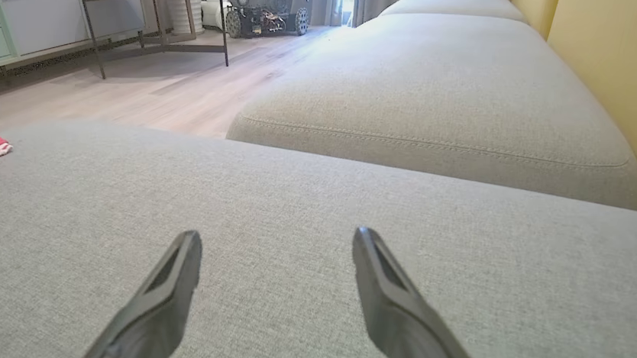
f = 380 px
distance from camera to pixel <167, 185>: 29.2 cm.
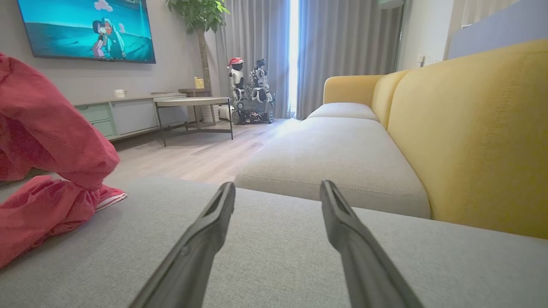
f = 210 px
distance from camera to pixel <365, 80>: 249.8 cm.
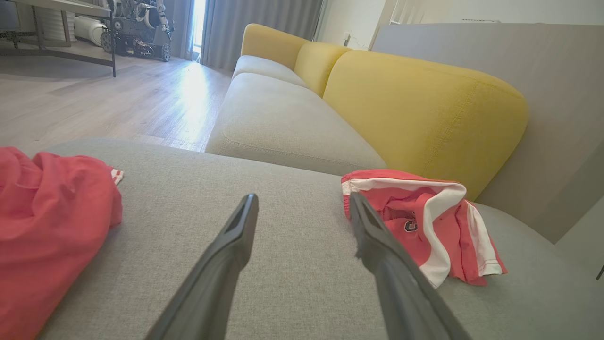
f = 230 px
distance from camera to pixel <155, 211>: 25.9 cm.
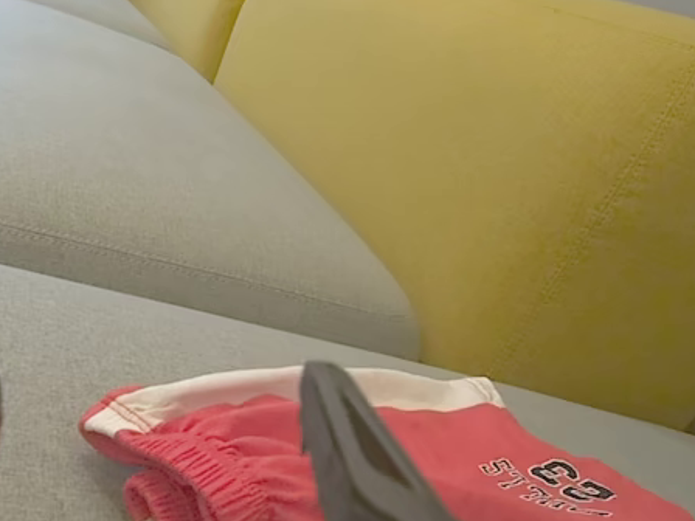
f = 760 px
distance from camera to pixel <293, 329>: 71.8 cm.
